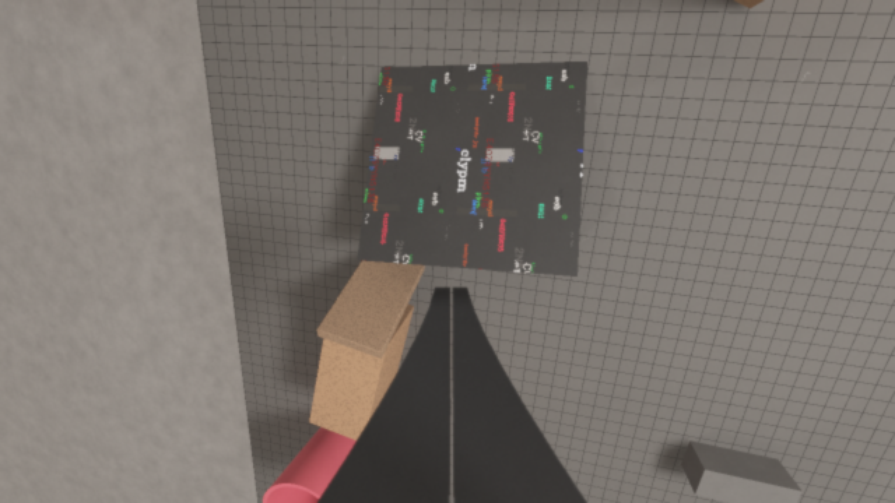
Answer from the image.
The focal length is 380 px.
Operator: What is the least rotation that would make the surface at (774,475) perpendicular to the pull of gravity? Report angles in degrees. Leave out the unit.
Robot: 90
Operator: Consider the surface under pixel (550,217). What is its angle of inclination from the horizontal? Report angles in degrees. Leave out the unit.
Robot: 25
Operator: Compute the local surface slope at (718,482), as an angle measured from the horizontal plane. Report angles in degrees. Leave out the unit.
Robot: 0
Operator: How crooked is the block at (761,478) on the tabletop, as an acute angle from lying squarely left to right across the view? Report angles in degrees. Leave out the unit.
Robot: 5
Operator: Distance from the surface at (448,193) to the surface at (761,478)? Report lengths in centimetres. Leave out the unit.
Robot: 28.9
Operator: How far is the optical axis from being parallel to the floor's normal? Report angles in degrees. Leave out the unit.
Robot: 21
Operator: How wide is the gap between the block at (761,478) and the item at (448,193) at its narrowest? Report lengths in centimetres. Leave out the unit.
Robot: 17.8
